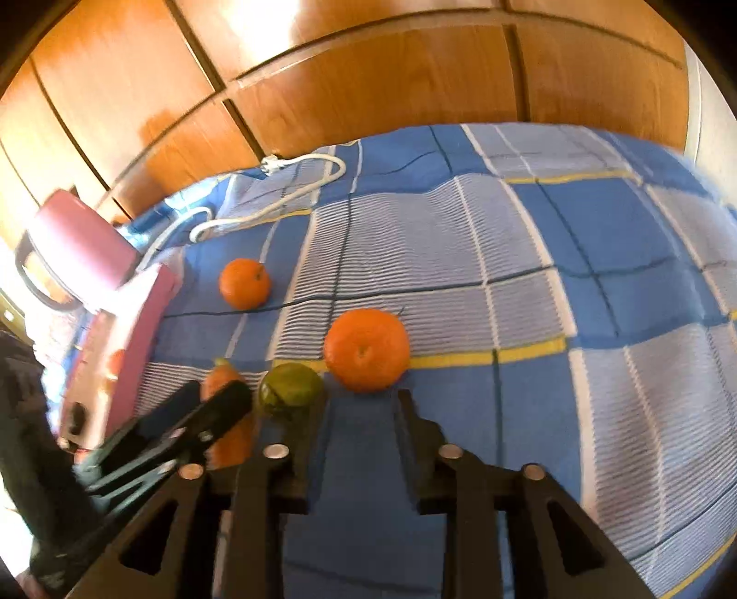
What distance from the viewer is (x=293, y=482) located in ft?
0.224

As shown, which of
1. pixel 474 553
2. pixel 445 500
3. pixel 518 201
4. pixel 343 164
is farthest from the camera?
pixel 343 164

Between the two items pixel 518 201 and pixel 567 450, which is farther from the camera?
pixel 518 201

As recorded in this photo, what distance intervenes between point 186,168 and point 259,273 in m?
0.370

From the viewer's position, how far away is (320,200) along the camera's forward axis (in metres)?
0.247

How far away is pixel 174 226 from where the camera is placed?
0.382 metres

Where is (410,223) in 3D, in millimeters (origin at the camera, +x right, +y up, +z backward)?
(35, 71, -196)

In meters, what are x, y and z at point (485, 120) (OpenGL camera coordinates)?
(0.164, 0.268, -0.281)

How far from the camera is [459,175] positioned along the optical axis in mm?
200

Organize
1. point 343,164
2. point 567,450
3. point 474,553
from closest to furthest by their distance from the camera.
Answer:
point 474,553 → point 567,450 → point 343,164

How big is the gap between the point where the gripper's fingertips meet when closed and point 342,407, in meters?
0.015

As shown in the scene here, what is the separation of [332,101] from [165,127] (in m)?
0.284

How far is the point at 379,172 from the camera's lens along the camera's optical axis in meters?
0.251

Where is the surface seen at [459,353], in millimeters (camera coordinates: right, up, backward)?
(48, -15, -133)

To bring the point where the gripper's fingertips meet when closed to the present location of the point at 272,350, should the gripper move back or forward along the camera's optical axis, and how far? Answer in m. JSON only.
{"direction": "forward", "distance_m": 0.044}

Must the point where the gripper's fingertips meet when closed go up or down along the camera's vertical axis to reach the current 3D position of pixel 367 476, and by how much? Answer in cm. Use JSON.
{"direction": "down", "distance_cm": 3.2}

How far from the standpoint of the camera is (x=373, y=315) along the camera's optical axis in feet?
0.416

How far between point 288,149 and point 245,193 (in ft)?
0.309

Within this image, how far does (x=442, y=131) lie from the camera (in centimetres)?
26.2

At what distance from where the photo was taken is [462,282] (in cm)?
15.6

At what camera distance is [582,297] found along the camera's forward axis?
121mm

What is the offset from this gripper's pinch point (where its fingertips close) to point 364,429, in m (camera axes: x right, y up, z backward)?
(0.000, -0.014, 0.002)

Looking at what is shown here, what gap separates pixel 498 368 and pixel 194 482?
130 mm

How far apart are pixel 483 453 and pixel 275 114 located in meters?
0.433

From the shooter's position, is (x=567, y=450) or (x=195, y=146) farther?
(x=195, y=146)

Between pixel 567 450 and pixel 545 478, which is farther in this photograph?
pixel 567 450

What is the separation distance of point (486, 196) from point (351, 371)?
16.0cm
